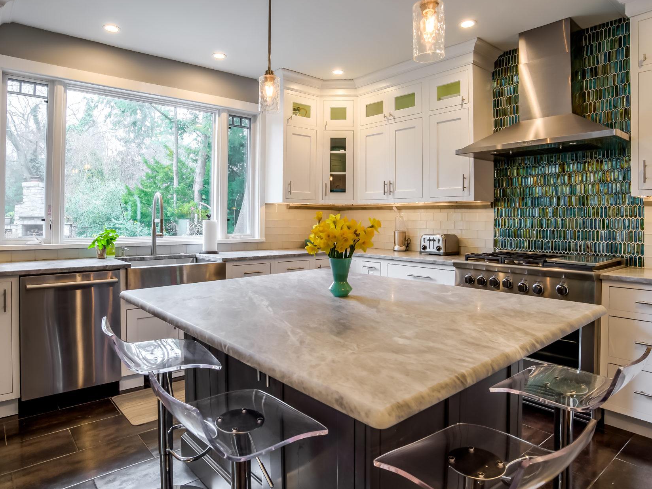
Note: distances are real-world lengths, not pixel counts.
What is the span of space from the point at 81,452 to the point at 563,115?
12.4 ft

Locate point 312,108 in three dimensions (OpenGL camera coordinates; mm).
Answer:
(-145, 1425, -4497)

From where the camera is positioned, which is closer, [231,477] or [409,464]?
[409,464]

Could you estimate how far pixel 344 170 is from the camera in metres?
4.56

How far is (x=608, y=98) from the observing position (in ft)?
10.3

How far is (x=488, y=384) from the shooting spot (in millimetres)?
1569

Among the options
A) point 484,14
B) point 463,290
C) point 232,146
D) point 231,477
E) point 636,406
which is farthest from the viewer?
point 232,146

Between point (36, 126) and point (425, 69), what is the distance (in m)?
3.27

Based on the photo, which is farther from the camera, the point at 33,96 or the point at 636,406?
the point at 33,96

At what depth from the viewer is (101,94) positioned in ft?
11.9

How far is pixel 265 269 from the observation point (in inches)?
153

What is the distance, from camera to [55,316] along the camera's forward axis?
9.23 feet

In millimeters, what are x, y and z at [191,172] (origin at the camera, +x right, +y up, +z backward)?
(-1307, 695, -4116)

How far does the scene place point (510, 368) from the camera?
167cm

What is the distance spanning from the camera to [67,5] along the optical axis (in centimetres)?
288

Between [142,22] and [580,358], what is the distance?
3.80 metres

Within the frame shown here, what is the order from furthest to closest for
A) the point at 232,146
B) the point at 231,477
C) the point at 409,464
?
1. the point at 232,146
2. the point at 231,477
3. the point at 409,464

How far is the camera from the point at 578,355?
2.74 meters

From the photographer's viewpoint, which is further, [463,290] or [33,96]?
[33,96]

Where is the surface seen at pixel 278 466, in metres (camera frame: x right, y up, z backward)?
(-0.17, -0.79, -1.52)

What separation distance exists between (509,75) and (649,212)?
1558mm

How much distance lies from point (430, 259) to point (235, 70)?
102 inches

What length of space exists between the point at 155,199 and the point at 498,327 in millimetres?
3141
